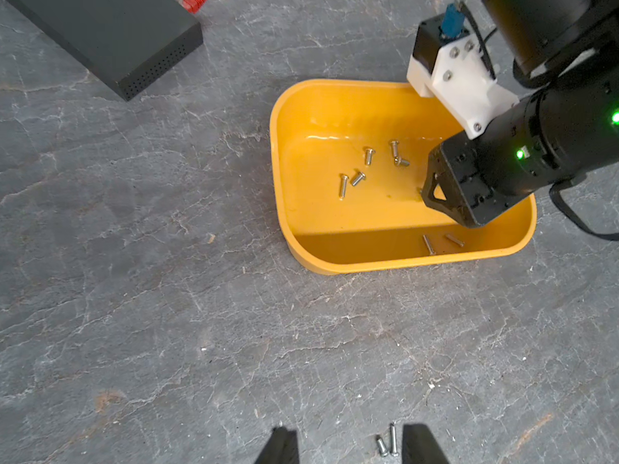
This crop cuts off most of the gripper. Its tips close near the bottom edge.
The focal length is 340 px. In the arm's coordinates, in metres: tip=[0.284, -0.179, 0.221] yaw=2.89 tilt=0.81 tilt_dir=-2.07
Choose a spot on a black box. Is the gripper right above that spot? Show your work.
Black box: at (94, 3)
Spot straight below the gripper: (281, 397)
Error right in the image ≈ -0.188 m
Error up in the image ≈ 0.316 m
Image right, in the arm's axes = (cos(yaw), sin(yaw)) = (cos(2.89), sin(2.89)) = (-0.969, 0.249)
Image up, in the arm's axes = (-sin(yaw), cos(yaw)) = (-0.249, -0.969)
Move = error right × image right + error up × image up = -0.188 × (-0.969, 0.249) + 0.316 × (-0.249, -0.969) = (0.103, -0.353) m
New position = tip + move = (0.284, -0.179) + (0.103, -0.353) = (0.387, -0.532) m
Distance to move = √(0.103² + (-0.353)²) = 0.368 m
Lined up (within 0.02 m)? 0.368 ≥ 0.02, so no
